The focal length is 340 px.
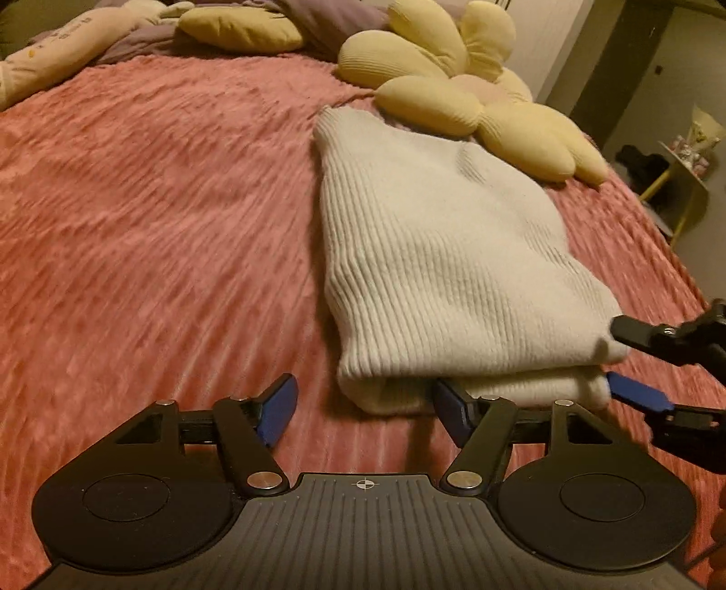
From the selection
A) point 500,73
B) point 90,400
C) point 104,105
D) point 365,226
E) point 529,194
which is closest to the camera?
point 90,400

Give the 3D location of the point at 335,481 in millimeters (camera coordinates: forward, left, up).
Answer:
(62, 6, -37)

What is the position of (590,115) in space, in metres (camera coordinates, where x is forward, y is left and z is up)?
(2.557, -2.362, 1.926)

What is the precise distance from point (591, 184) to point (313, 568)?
0.645 metres

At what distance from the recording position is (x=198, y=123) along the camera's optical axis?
1.000 feet

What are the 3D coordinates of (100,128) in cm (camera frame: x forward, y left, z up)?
(27.2, 31.3, 20.4)

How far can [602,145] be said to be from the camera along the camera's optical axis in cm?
236.5

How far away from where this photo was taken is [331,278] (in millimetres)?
167

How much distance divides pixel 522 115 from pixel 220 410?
0.530m

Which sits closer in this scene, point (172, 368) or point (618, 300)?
point (172, 368)

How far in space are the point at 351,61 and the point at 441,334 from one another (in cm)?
54.1

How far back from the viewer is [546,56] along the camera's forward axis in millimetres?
1437

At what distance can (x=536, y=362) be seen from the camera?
15.7 cm

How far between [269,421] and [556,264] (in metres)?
0.211

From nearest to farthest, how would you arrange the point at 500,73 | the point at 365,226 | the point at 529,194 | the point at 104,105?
the point at 365,226 → the point at 529,194 → the point at 104,105 → the point at 500,73

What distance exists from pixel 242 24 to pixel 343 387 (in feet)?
2.320

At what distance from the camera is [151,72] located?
0.419m

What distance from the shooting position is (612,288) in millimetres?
293

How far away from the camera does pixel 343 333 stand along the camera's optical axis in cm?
15.5

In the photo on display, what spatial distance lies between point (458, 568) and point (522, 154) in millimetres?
468

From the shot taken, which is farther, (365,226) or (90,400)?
(365,226)

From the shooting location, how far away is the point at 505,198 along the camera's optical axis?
25.0cm

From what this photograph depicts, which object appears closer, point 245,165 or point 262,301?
point 262,301
